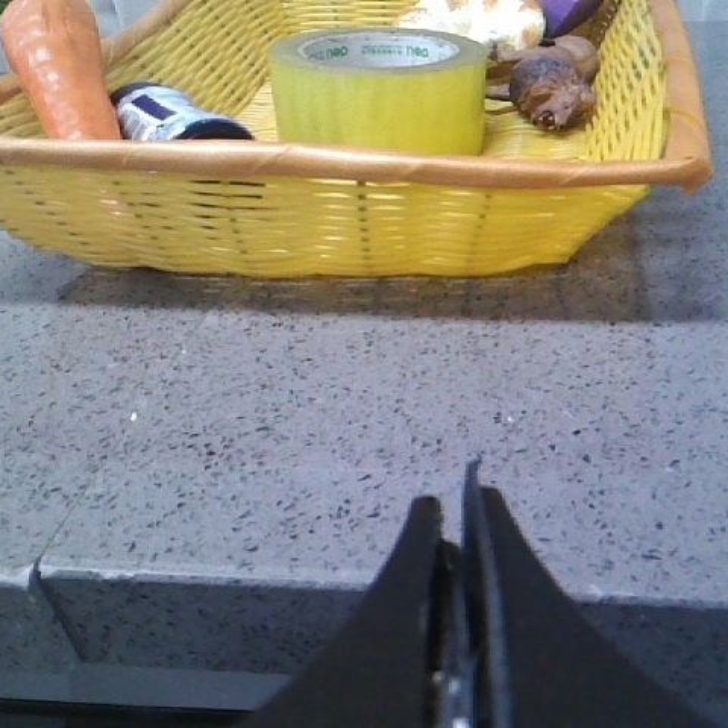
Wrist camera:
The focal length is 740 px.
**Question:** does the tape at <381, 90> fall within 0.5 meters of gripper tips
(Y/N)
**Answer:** Y.

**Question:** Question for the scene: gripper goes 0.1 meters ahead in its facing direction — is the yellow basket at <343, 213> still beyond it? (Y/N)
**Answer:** Y.

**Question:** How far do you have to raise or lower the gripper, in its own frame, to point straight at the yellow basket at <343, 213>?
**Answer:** 0.025 meters up.

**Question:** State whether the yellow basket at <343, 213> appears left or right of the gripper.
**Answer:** Left.

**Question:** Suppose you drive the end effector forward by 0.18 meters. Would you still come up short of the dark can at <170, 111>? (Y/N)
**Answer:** Y.

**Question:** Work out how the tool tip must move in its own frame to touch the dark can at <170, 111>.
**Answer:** 0.117 meters to the left, 0.053 meters up and 0.225 meters forward.

